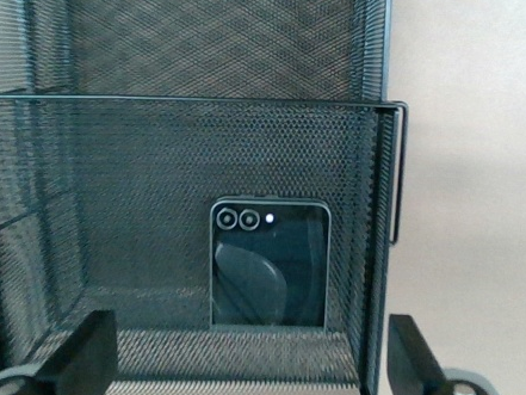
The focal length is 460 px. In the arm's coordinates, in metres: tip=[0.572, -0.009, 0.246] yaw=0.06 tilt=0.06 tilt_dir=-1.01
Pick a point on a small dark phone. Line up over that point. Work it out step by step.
Small dark phone: at (268, 244)
Spot straight below the gripper: (261, 228)
Error right in the image ~ 0.003 m
Error up in the image ~ -0.010 m
Image right, in the arm's axes = (cos(yaw), sin(yaw)) = (cos(0.06), sin(0.06)) = (0.998, 0.060)
Image up, in the arm's axes = (-sin(yaw), cos(yaw)) = (-0.060, 0.998)
Move = error right * image right + error up * image up = 0.003 * (0.998, 0.060) + (-0.010) * (-0.060, 0.998) = (0.004, -0.010) m
New position = tip + move = (0.572, -0.009) + (0.004, -0.010) = (0.576, -0.019) m
Length of the move = sqrt(0.004**2 + (-0.010)**2) = 0.011 m
Lined up already (within 0.02 m)? 0.011 < 0.02, so yes
